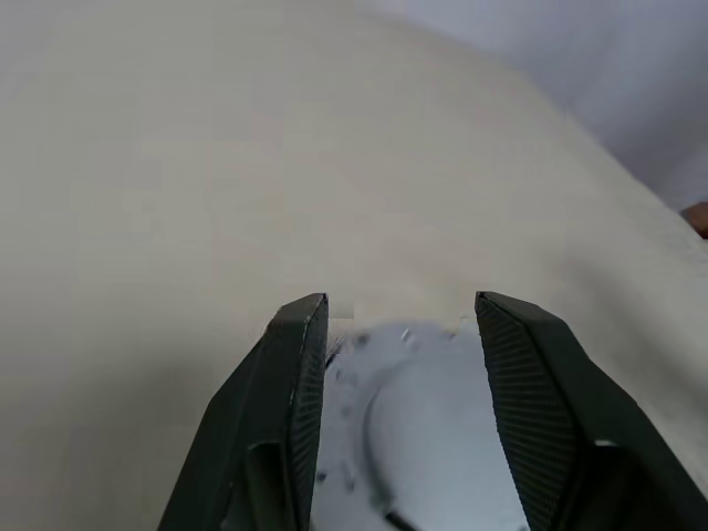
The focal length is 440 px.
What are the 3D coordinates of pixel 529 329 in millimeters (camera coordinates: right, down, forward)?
(31, 10, 75)

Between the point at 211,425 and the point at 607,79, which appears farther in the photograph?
the point at 607,79

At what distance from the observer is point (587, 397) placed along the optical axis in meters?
0.063

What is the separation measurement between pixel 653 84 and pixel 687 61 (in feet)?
0.238

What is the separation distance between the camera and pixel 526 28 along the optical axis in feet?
2.553

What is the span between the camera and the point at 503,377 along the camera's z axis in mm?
85

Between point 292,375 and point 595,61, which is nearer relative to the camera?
point 292,375

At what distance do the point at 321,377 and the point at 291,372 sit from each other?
0.84 inches

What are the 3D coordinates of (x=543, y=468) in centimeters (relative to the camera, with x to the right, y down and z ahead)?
(3.1, 3.1, 6.8)

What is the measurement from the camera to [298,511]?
2.60 inches

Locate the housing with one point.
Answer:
(427, 425)

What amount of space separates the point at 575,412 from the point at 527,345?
0.015m

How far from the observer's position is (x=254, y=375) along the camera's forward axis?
0.068m

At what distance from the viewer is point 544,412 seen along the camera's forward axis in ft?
0.221

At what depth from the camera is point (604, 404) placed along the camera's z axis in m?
0.062

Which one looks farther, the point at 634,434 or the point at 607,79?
the point at 607,79

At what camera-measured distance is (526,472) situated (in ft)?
0.249

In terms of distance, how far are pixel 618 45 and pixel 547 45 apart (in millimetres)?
153
